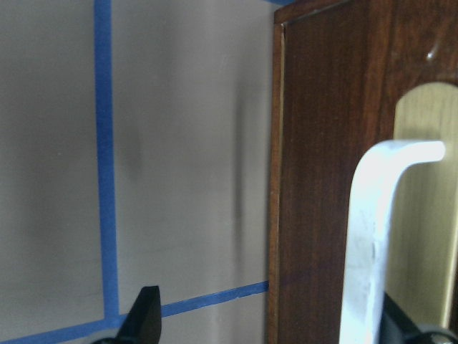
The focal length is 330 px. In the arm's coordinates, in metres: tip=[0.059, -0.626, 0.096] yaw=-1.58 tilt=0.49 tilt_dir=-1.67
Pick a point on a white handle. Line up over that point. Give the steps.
White handle: at (368, 244)
Going straight down, the gripper lands at: (184, 232)
Gap right in the image ~ 0.021 m
Gap up in the image ~ 0.036 m (measured in the arm's xy plane; from this camera angle, the point appears below the landing spot)
Image right, in the arm's axes = (cos(yaw), sin(yaw)) = (cos(-1.58), sin(-1.58)) = (-0.009, -1.000)
Image up, in the arm's axes = (-sin(yaw), cos(yaw)) = (1.000, -0.009)
Move = gap right * image right + gap up * image up = 0.021 * (-0.009, -1.000) + 0.036 * (1.000, -0.009) = (0.036, -0.021) m
New position = tip + move = (0.059, -0.626) + (0.036, -0.021) = (0.095, -0.647) m
Length of the move = sqrt(0.036**2 + (-0.021)**2) = 0.042 m
Lined up already (within 0.02 m)? 0.042 >= 0.02, so no
